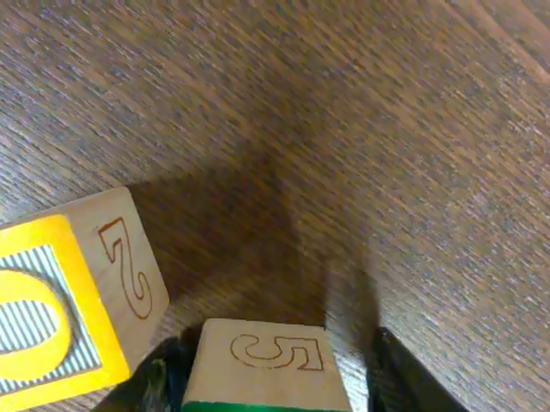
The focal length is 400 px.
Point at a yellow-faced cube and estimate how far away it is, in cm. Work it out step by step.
Position in the image: (37, 299)
Opposite edges: (9, 225), (69, 396)
Size in pixels = √((69 − 9)² + (396 − 225)²) = 181 px
Real size ≈ 3.1 cm
Distance = focal length × real size ÷ size in pixels = 400 × 3.1 ÷ 181 = 6.9 cm
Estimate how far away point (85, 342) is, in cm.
6.7
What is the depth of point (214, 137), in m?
0.09
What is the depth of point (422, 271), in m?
0.10
